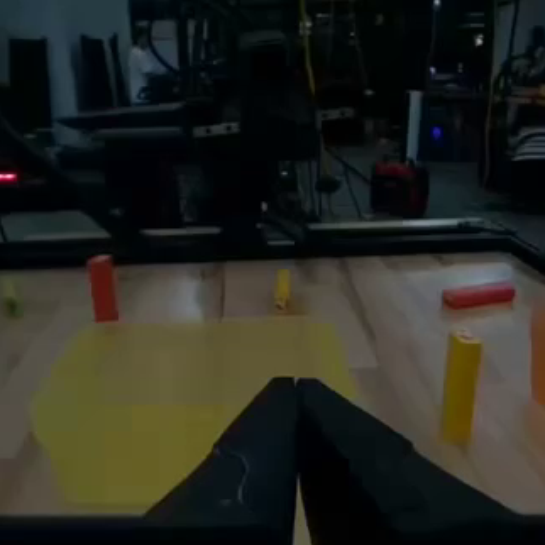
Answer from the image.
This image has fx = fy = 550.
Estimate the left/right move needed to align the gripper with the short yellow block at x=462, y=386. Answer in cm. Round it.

right by 13 centimeters

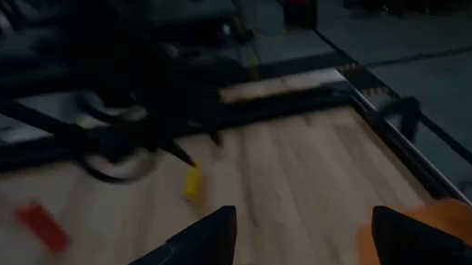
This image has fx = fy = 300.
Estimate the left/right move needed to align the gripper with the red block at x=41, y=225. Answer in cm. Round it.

left by 30 centimeters

